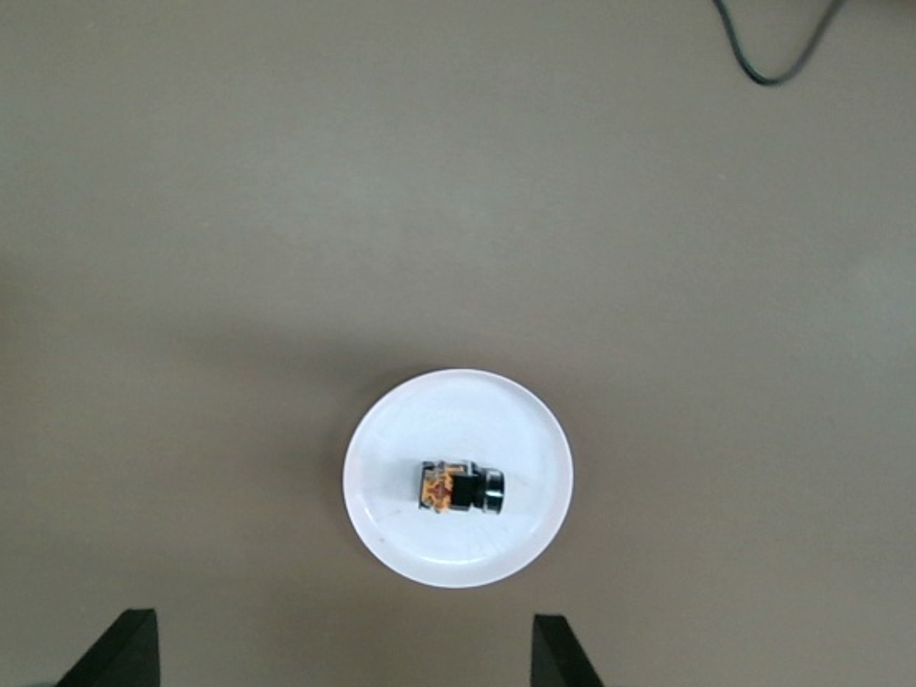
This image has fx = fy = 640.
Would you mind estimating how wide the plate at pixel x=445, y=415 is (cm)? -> 18.5
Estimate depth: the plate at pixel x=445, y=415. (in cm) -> 51.6
